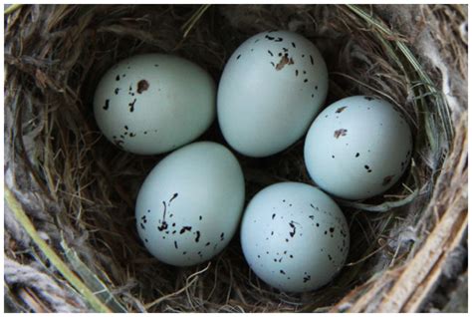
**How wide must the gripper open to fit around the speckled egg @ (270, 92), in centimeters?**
1.5 cm.

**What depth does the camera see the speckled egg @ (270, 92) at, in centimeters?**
15.1 cm.

